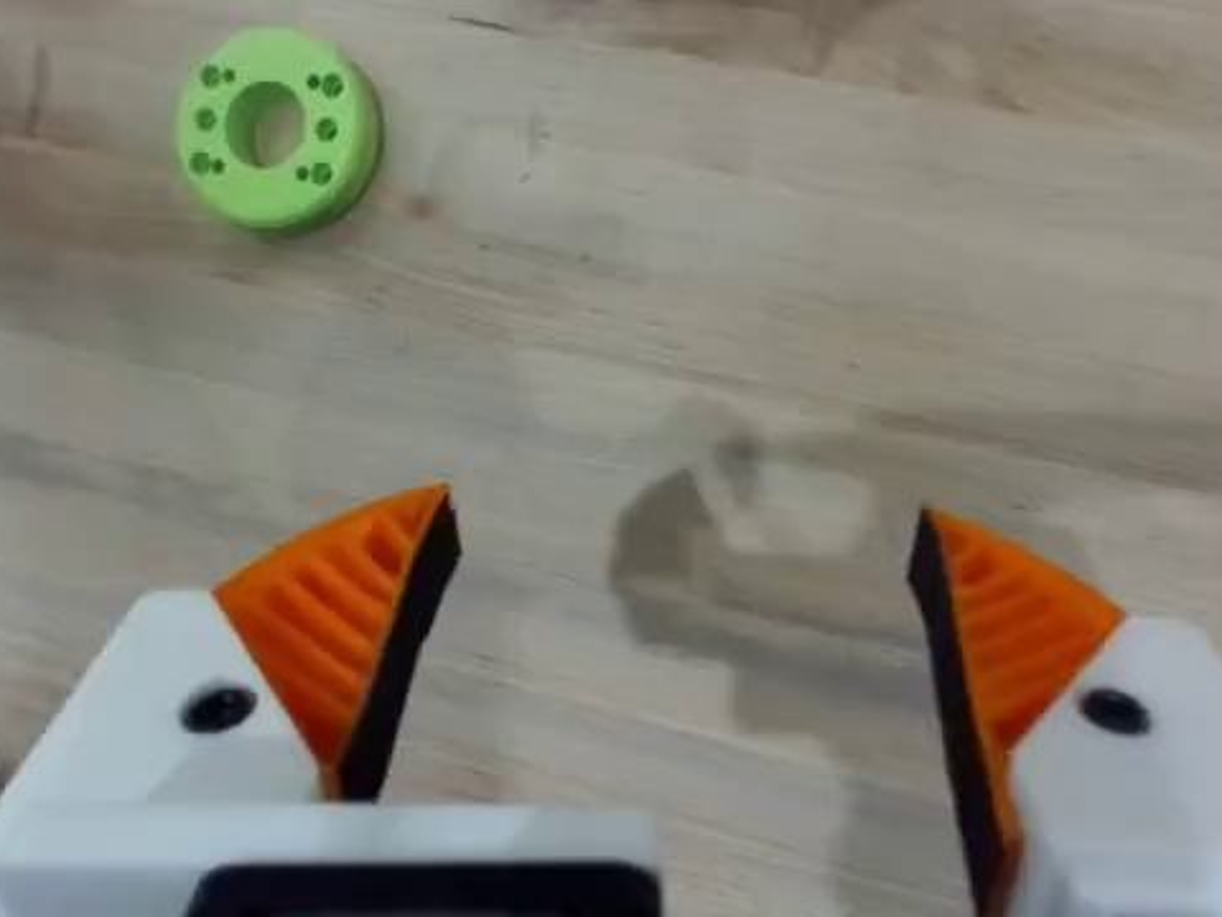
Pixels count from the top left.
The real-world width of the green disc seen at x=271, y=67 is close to 9 centimeters.
